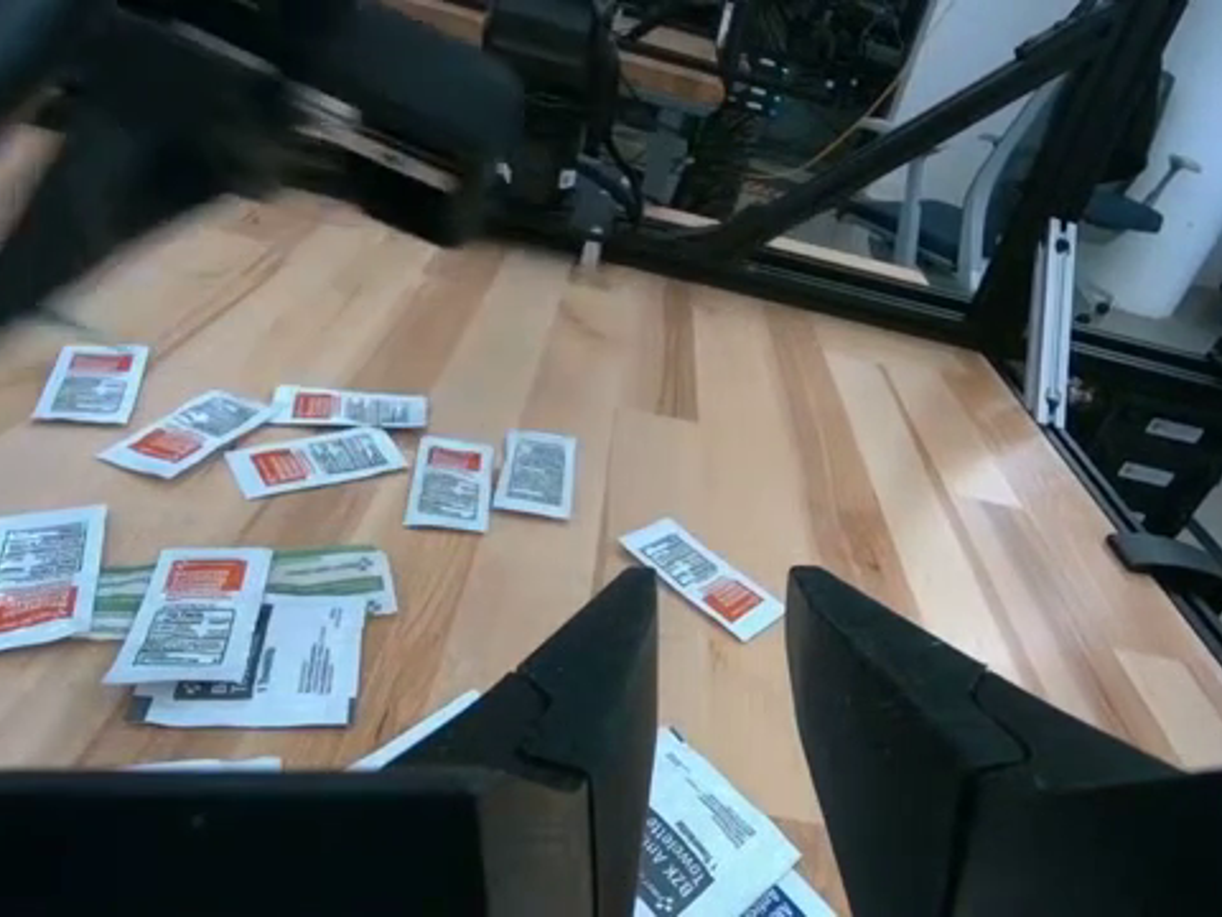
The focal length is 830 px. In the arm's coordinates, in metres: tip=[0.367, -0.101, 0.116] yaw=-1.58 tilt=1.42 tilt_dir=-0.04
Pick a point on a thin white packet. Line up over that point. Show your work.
Thin white packet: pixel (26, 610)
Spot straight below the gripper: below the image
Error right in the image ≈ -0.169 m
Error up in the image ≈ 0.097 m
Image right, in the arm's axes = (cos(yaw), sin(yaw)) = (cos(-1.58), sin(-1.58)) = (-0.009, -1.000)
Image up, in the arm's axes = (-sin(yaw), cos(yaw)) = (1.000, -0.009)
Move = error right * image right + error up * image up = -0.169 * (-0.009, -1.000) + 0.097 * (1.000, -0.009) = (0.099, 0.168) m
Goal = tip + move = (0.367, -0.101) + (0.099, 0.168) = (0.466, 0.067) m
Length of the move = sqrt(0.099^2 + 0.168^2) = 0.195 m
Lined up to begin with (within 0.02 m)? 0.195 >= 0.02, so no
